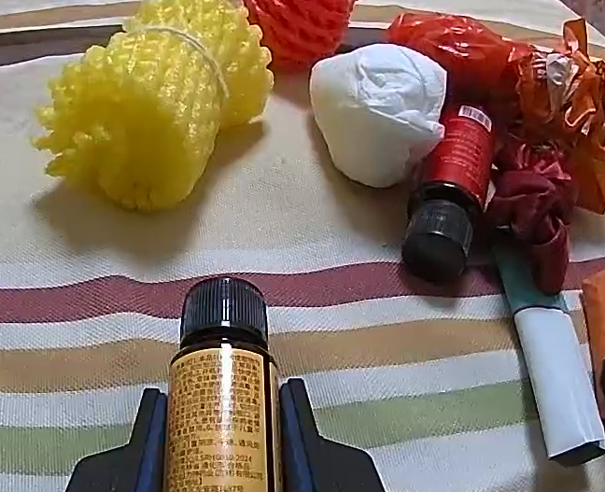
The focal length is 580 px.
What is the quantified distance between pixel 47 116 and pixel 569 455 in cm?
16.2

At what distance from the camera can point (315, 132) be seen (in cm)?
19.8

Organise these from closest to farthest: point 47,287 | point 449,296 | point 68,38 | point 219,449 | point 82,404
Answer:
point 219,449, point 82,404, point 47,287, point 449,296, point 68,38

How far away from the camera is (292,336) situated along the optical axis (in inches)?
5.55

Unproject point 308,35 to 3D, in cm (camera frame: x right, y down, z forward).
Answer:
(0.4, -7.9, 20.6)

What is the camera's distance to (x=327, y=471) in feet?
0.295

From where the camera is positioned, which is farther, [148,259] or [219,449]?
[148,259]

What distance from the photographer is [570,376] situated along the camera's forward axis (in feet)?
0.431

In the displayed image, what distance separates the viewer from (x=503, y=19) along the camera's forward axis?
31.7 cm

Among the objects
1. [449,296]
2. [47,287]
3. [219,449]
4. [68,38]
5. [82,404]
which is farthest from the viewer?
[68,38]

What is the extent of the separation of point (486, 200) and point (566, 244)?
0.036 m

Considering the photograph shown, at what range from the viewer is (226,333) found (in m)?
0.114

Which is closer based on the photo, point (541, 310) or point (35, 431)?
point (35, 431)

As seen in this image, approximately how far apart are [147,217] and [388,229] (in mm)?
71

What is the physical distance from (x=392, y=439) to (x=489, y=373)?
0.035 m

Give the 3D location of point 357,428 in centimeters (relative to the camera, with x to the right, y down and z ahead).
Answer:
(1.3, 4.2, 12.7)

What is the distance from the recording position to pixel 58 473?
0.349 ft

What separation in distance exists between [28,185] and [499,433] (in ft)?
0.500

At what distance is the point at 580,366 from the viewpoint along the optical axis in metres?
0.135

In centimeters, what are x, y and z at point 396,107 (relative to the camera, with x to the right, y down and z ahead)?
(2.6, -3.8, 15.4)

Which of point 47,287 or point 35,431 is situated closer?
point 35,431

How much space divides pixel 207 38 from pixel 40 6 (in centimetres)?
14.7

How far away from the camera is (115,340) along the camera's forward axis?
0.131 metres
